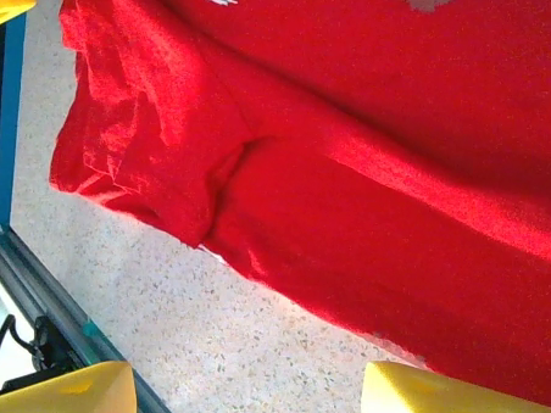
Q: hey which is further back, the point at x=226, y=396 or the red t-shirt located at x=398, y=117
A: point at x=226, y=396
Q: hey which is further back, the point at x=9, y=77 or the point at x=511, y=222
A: point at x=9, y=77
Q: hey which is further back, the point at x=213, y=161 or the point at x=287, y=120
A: point at x=213, y=161
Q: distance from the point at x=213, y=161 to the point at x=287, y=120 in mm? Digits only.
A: 62
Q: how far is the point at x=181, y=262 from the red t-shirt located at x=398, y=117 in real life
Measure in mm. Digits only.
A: 198
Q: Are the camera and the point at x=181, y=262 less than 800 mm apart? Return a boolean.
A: True
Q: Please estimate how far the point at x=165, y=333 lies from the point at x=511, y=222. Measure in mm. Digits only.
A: 266
